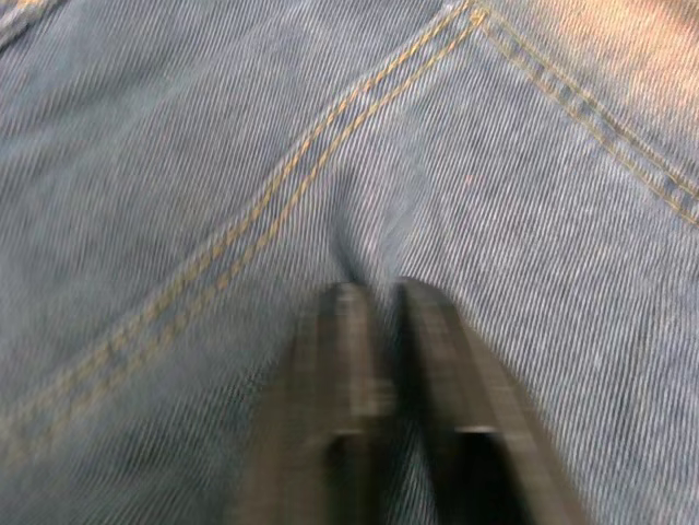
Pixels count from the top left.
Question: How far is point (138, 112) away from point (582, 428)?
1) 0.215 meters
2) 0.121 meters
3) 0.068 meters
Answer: 2

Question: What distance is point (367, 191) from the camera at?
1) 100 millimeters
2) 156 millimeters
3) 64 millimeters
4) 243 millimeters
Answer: 1

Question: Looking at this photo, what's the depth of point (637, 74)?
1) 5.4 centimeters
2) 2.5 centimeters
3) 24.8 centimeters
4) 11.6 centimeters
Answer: 4

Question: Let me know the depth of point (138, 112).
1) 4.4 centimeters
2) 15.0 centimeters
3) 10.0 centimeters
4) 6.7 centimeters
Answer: 3

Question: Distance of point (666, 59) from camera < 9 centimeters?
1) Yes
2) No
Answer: 2

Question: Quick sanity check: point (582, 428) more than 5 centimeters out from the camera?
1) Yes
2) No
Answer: 1

